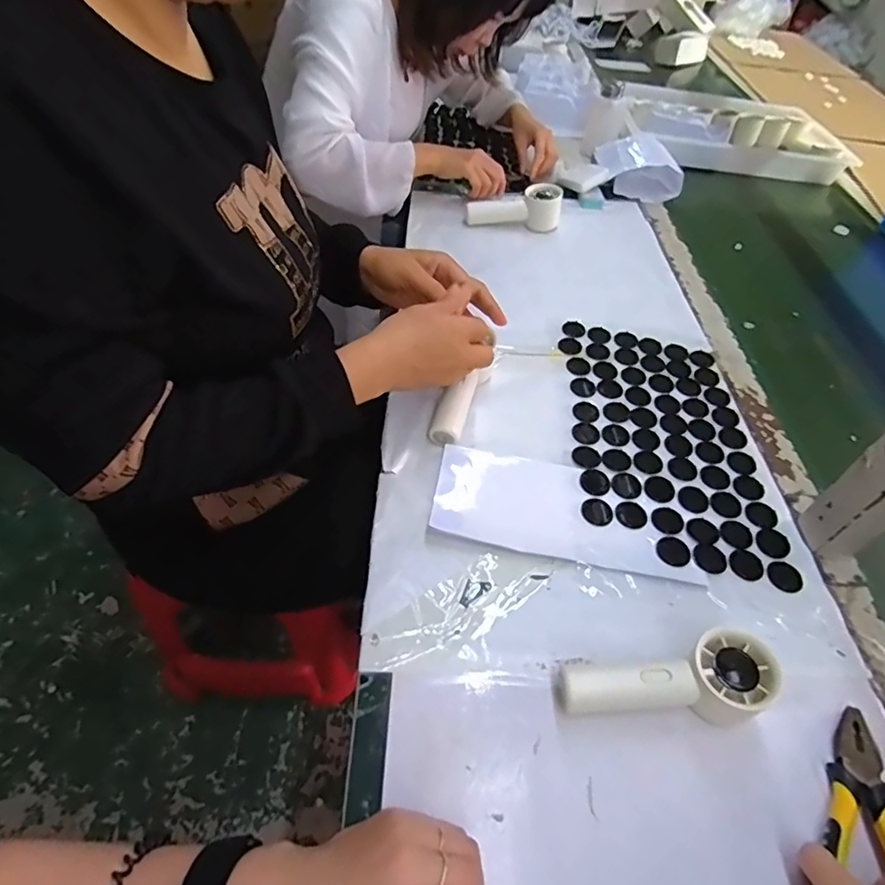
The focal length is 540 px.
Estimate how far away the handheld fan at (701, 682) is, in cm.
39.6
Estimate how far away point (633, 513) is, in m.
0.521
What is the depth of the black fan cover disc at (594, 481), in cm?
54.5
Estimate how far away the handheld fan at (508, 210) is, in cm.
86.1
